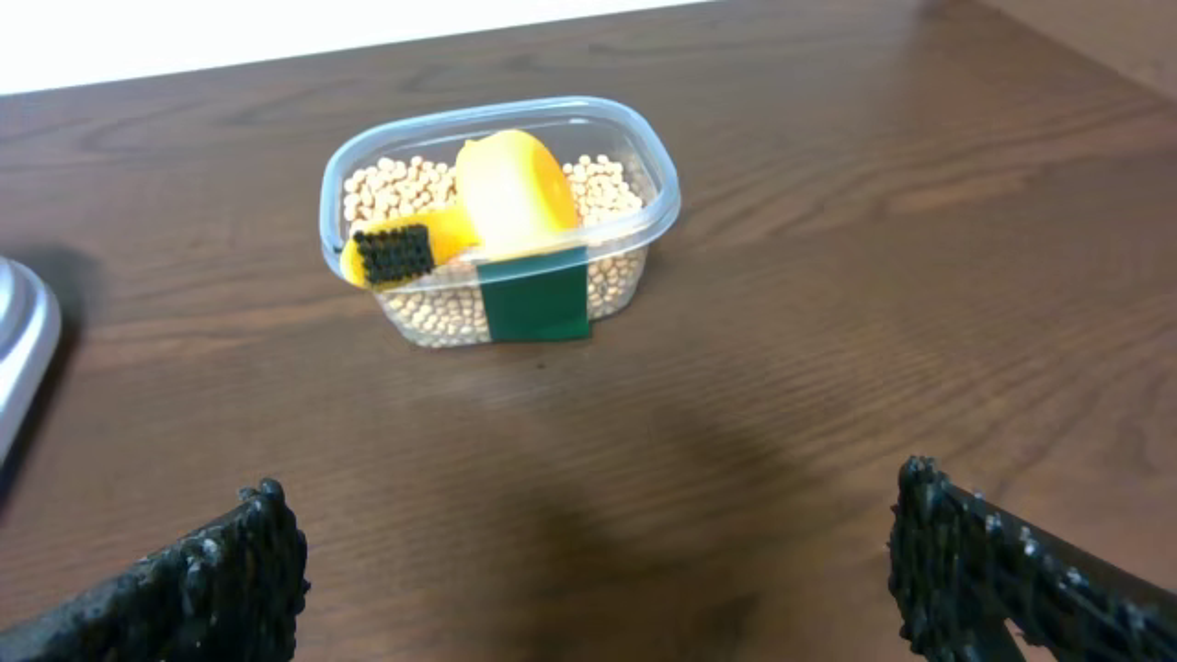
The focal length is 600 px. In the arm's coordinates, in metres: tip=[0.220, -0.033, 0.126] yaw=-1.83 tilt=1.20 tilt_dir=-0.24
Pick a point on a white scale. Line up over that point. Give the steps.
White scale: pixel (30, 315)
Where the gripper would land: below the picture
Gap right in the picture: about -0.276 m
Gap up in the picture: about 0.162 m
Picture right, in the arm's axes = (cos(yaw), sin(yaw)) = (cos(-1.83), sin(-1.83)) = (-0.256, -0.967)
Picture up, in the arm's axes = (-sin(yaw), cos(yaw)) = (0.967, -0.256)
Move = gap right * picture right + gap up * picture up = -0.276 * (-0.256, -0.967) + 0.162 * (0.967, -0.256) = (0.227, 0.225) m
Target = tip + move = (0.220, -0.033) + (0.227, 0.225) = (0.447, 0.192) m
Distance to move = sqrt(0.227^2 + 0.225^2) = 0.320 m
Lined up before the move (within 0.02 m)? 0.320 >= 0.02, so no
